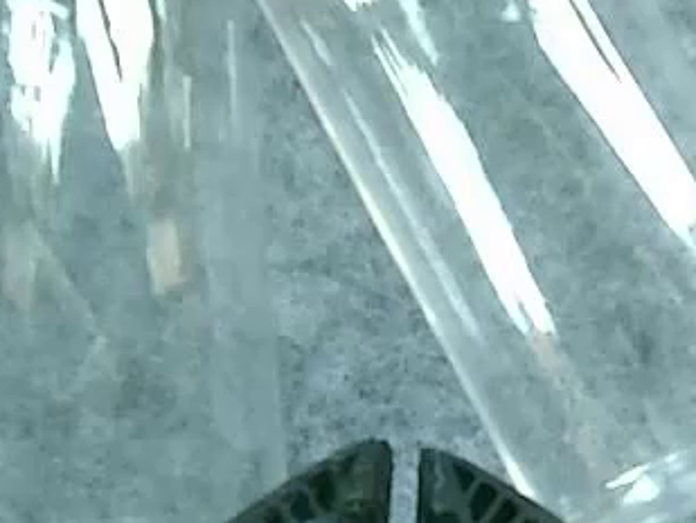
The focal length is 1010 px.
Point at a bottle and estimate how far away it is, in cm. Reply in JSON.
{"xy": [640, 332], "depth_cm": 14.0}
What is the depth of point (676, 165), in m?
0.143
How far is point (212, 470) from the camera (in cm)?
13.6
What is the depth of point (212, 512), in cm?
13.6
